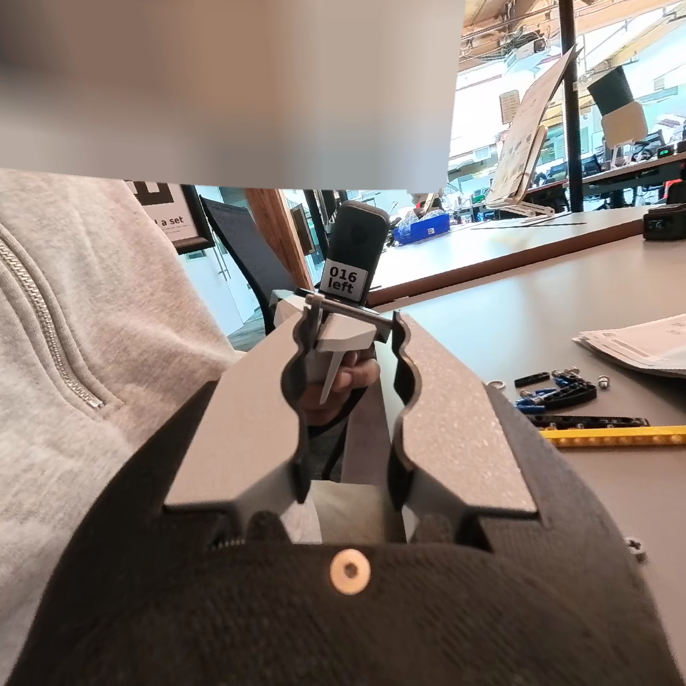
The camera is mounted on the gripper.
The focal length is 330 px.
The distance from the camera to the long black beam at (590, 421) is 8.5 inches.
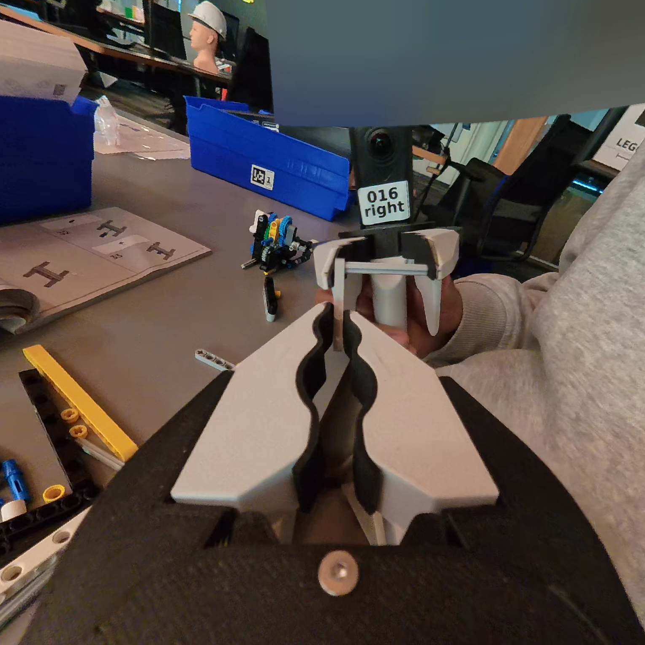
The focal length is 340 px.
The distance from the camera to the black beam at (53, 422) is 7.2 inches.
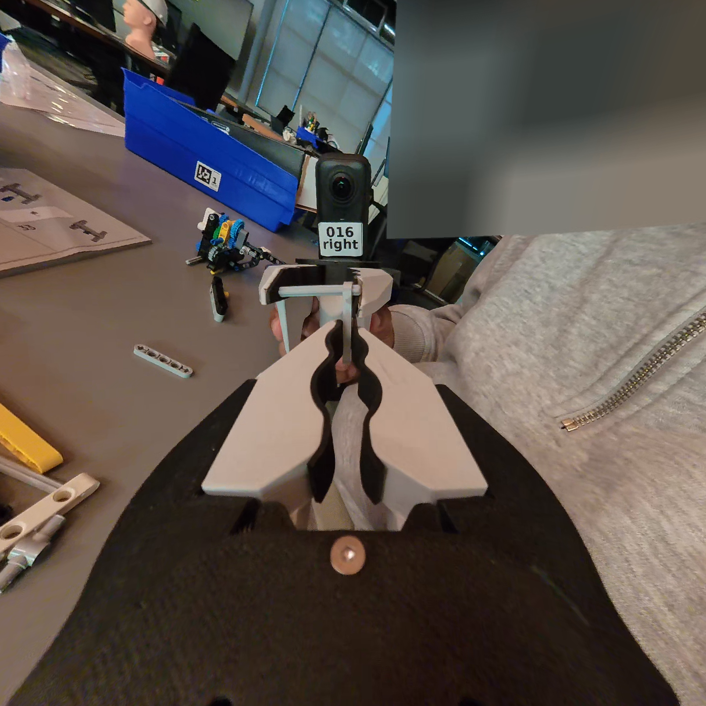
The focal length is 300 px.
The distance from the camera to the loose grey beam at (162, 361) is 8.0 inches.
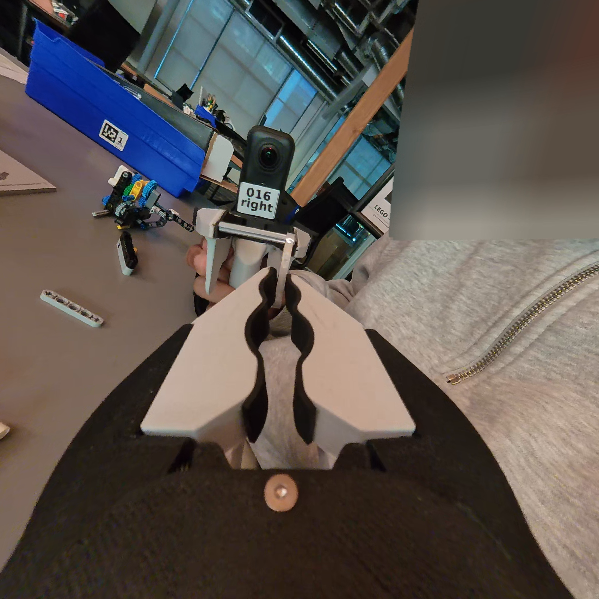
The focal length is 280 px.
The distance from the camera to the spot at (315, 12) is 153.3 inches.
